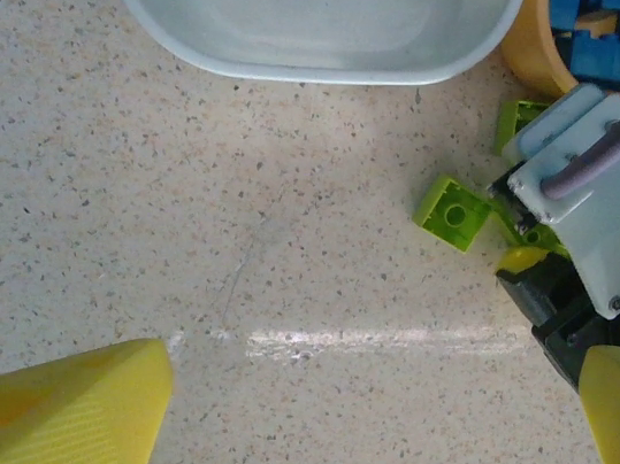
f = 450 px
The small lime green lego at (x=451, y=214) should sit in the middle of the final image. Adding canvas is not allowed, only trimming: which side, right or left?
Left.
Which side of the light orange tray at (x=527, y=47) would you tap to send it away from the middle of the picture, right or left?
Left.
